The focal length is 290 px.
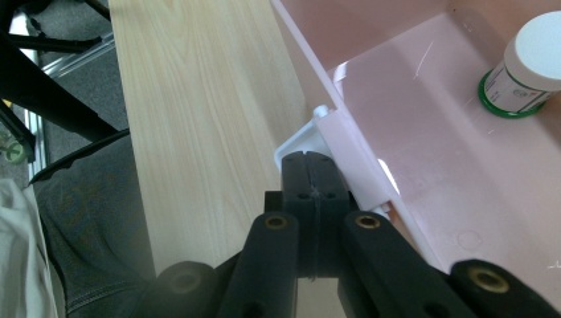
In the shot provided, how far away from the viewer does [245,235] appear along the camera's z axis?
0.216 meters

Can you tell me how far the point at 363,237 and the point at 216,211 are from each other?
0.176 meters

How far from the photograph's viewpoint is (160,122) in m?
0.263

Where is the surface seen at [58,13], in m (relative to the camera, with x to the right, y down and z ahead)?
(-1.077, -0.704, 1.390)

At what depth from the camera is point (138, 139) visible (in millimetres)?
264

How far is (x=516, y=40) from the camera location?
152mm

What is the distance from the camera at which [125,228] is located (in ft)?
1.086

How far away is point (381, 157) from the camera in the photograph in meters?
0.207

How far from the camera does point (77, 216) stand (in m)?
0.332

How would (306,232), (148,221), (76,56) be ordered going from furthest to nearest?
(76,56)
(148,221)
(306,232)

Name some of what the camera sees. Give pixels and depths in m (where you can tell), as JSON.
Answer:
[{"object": "white latch", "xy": [301, 141]}, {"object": "small white-capped jar", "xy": [529, 62], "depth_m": 0.148}]

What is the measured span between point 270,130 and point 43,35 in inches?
65.93

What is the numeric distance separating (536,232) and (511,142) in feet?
0.189

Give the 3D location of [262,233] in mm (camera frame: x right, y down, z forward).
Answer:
(-4, 18, 68)

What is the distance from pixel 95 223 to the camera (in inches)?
13.02

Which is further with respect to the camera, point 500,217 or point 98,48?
point 98,48

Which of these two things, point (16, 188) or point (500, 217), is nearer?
point (500, 217)

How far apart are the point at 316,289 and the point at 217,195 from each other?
10.2cm
